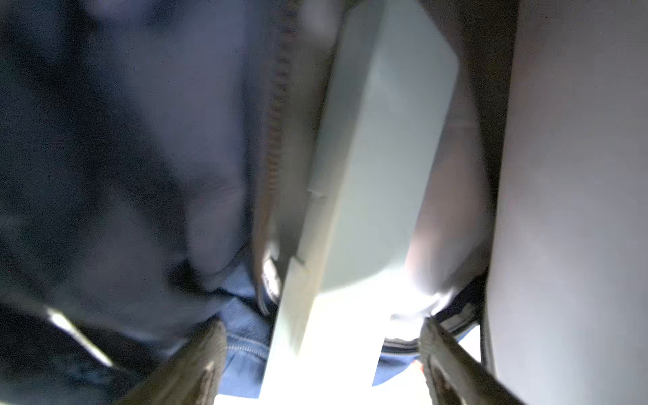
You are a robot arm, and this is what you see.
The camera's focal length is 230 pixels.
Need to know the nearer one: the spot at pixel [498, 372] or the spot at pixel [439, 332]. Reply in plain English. Looks like the spot at pixel [439, 332].
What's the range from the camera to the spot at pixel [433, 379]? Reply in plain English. Estimated at 8.3cm.
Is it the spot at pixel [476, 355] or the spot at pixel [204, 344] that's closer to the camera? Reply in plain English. Looks like the spot at pixel [204, 344].
